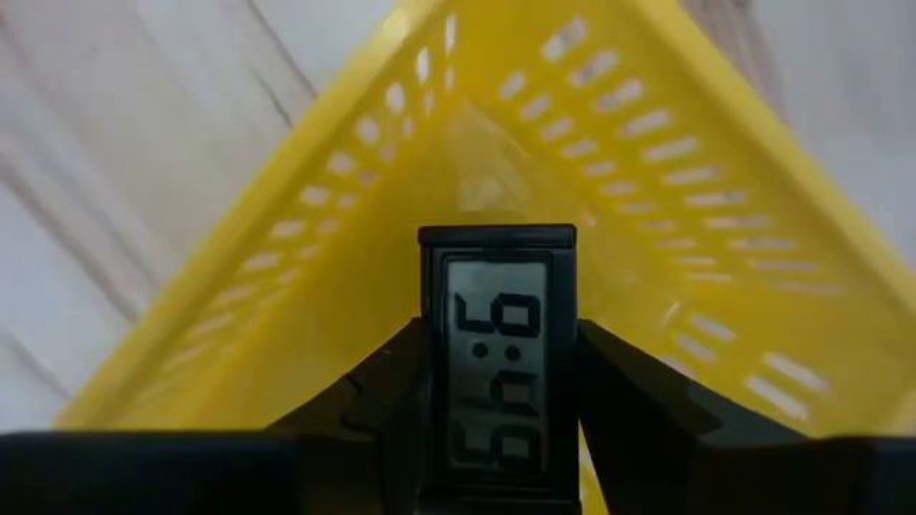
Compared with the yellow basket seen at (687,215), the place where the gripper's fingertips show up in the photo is lower.
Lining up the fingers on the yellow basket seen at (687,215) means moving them 4.2 cm right and 2.8 cm up.
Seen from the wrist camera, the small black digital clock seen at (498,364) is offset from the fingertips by 0.2 cm left.
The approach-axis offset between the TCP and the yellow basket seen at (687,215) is 0.7 cm.
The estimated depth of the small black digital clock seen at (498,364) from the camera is 9.4 cm.
